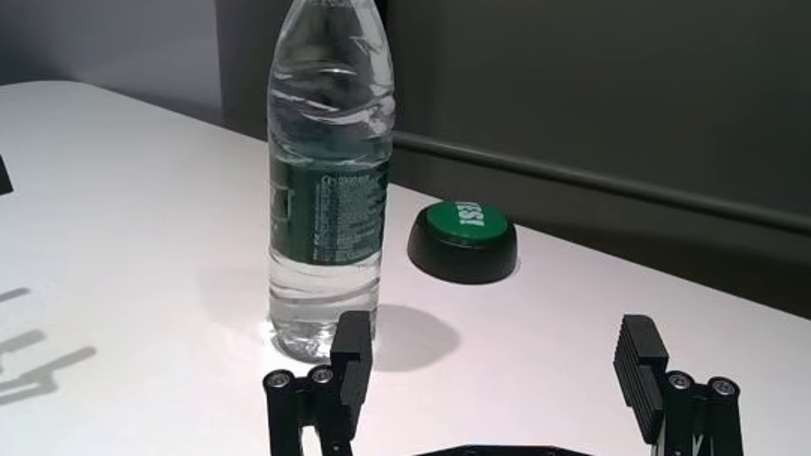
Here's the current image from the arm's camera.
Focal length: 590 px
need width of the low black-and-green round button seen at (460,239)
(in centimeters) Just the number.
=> 8.0
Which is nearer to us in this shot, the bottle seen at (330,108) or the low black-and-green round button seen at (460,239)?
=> bottle
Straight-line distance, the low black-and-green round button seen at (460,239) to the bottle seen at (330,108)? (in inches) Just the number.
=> 7.2
